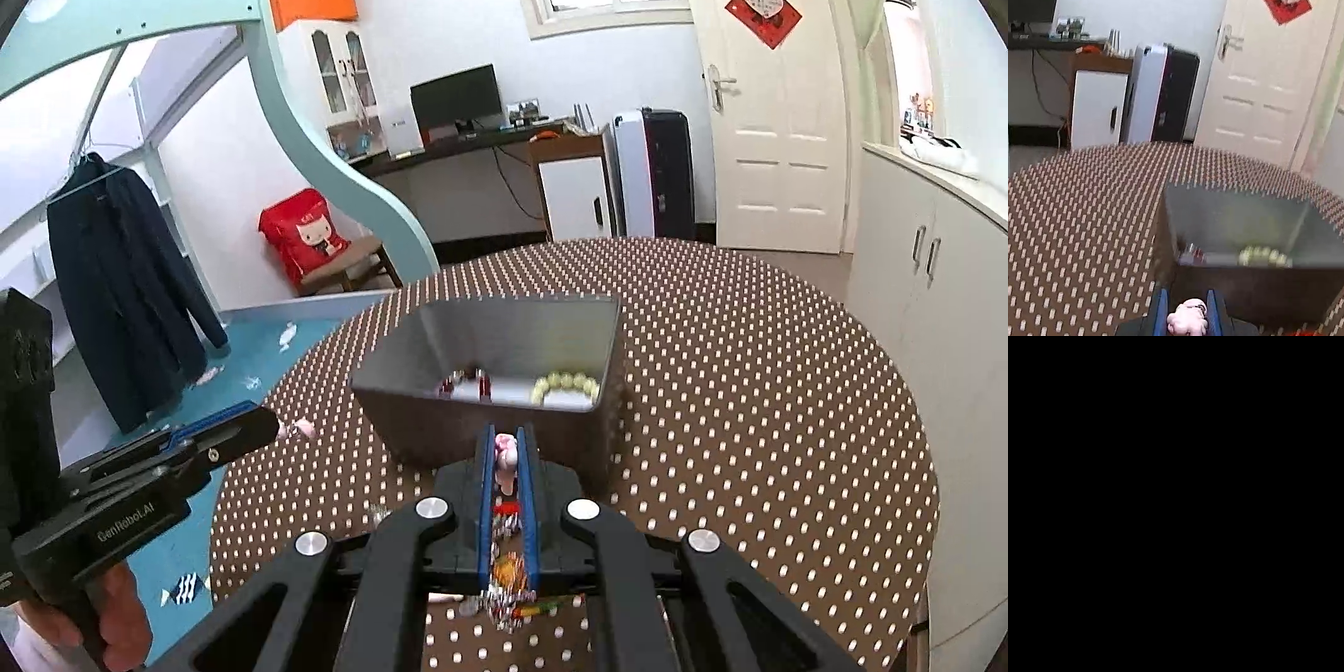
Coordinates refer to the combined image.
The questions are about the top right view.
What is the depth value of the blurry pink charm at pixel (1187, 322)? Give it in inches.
approx. 4.5 in
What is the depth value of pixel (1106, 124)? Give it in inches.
approx. 64.8 in
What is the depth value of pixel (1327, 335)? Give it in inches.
approx. 8.5 in
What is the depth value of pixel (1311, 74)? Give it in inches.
approx. 87.0 in
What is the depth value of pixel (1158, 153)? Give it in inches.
approx. 19.5 in
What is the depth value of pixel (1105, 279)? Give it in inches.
approx. 9.3 in
